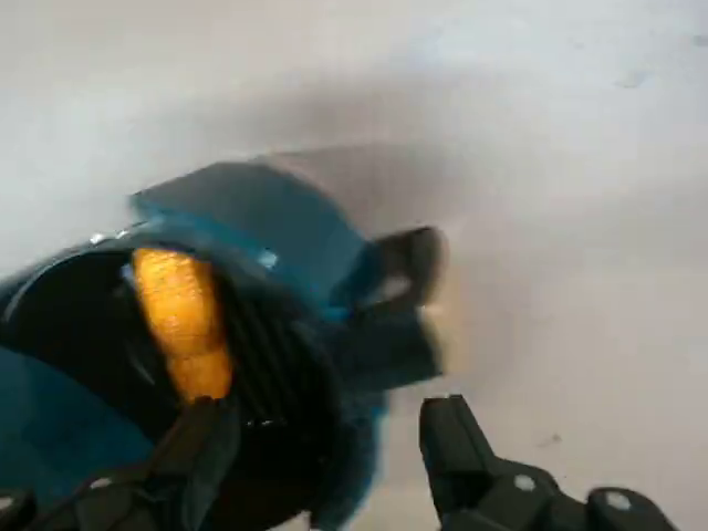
**Question:** How far is point <617, 254> from where the picture was taken?
1) 96.7 cm
2) 27.6 cm
3) 51.7 cm
**Answer:** 2

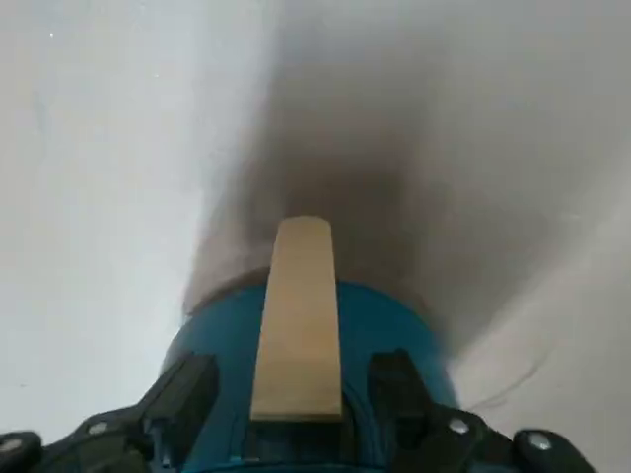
**Question:** How far is point <210, 68> from where the picture was taken?
1) 11.6 cm
2) 19.5 cm
3) 33.0 cm
**Answer:** 2

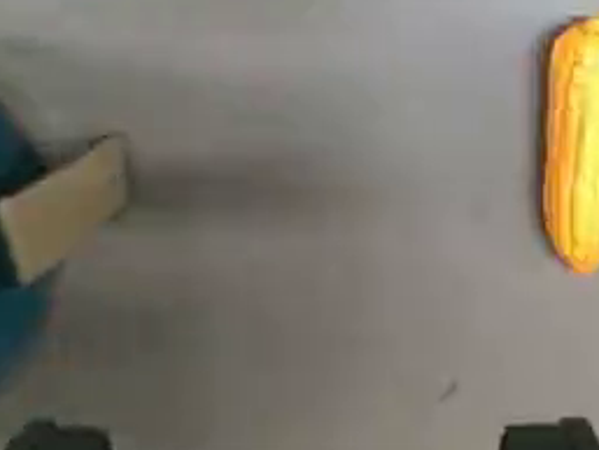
**Question:** How far is point <516, 383> from where the picture was taken?
1) 82.5 cm
2) 51.8 cm
3) 131.5 cm
**Answer:** 2

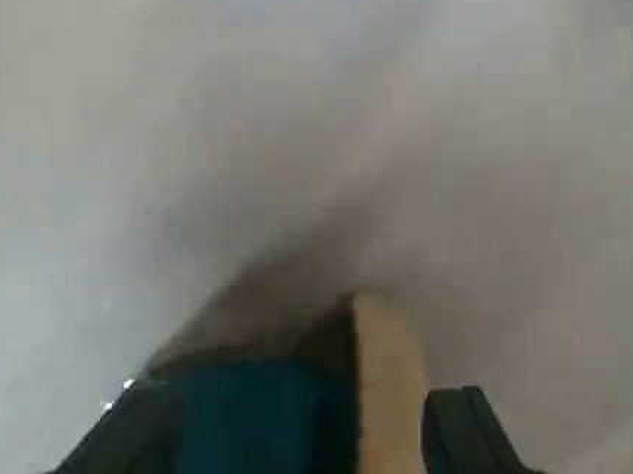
**Question:** How far is point <172, 324> from where the picture was taken?
1) 106.5 cm
2) 58.5 cm
3) 32.2 cm
**Answer:** 3

